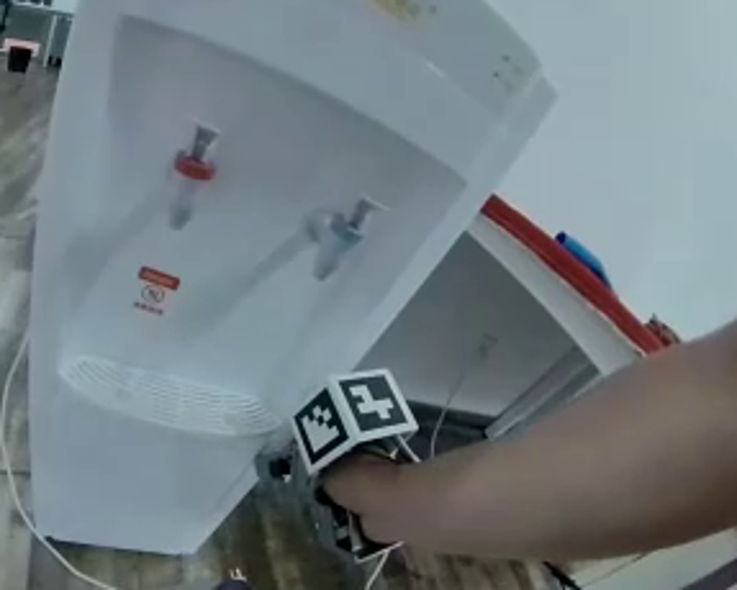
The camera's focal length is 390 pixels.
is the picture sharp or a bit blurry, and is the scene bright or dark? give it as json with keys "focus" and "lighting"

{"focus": "a bit blurry", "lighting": "bright"}

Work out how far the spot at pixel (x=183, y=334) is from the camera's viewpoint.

That's 311 mm.

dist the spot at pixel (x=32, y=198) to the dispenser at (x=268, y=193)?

Best guess: 1642 mm.

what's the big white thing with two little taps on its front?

it's a water dispenser.

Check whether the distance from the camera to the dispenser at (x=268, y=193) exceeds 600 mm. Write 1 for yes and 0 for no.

0

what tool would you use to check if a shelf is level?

a spirit level

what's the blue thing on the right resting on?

the red surface

